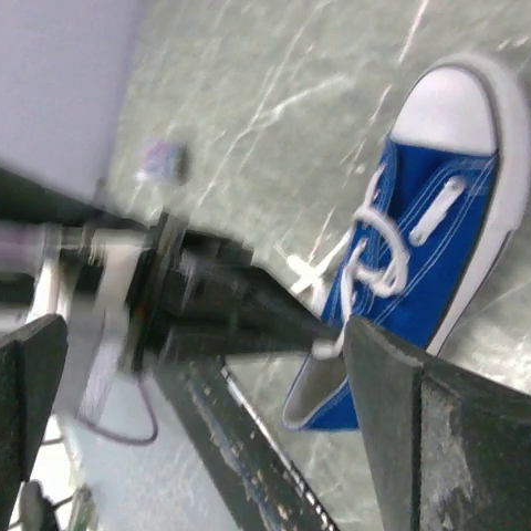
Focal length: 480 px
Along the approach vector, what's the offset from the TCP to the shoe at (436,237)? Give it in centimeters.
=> about 10.8 centimeters
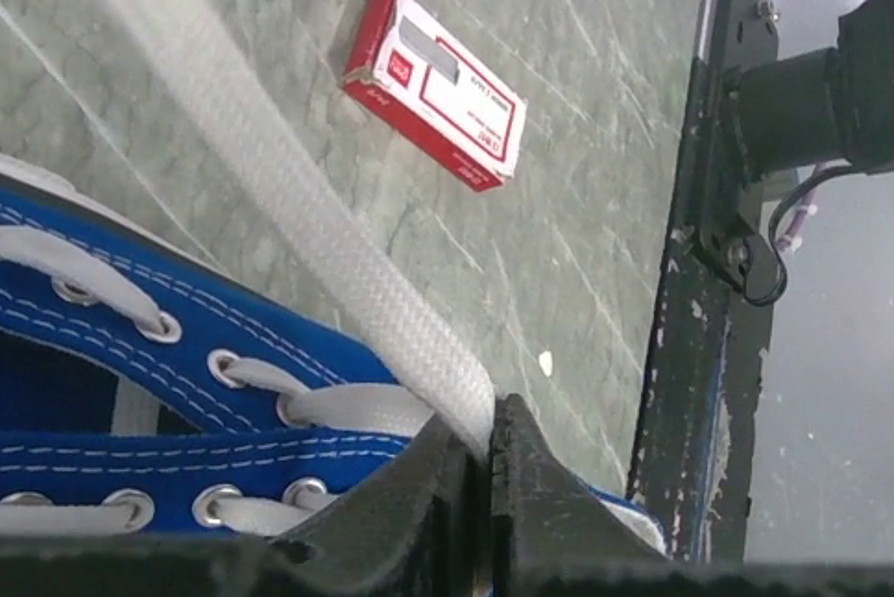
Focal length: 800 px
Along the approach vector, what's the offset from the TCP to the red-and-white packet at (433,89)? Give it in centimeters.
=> about 14.7 centimeters
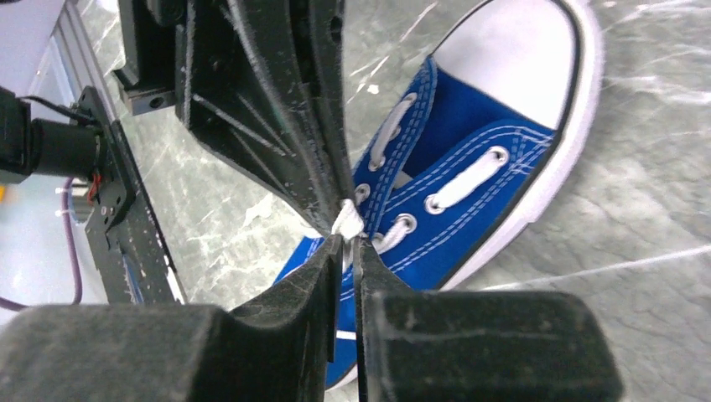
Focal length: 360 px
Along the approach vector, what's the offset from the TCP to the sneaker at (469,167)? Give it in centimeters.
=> about 2.9 centimeters
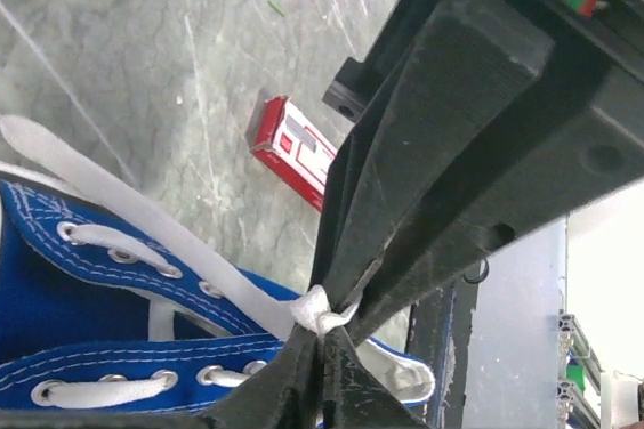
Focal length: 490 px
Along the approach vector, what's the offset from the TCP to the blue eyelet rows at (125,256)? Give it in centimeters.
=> about 2.7 centimeters
